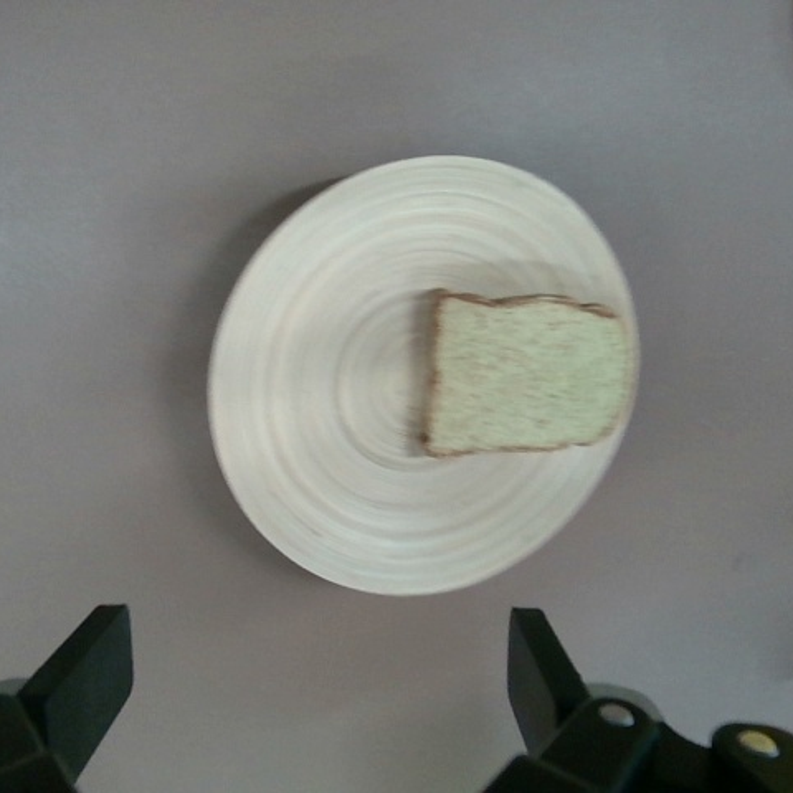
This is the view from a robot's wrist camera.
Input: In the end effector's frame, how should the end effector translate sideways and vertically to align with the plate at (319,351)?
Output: left 1.7 centimeters, up 7.4 centimeters
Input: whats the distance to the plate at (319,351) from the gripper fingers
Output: 27.4 centimeters
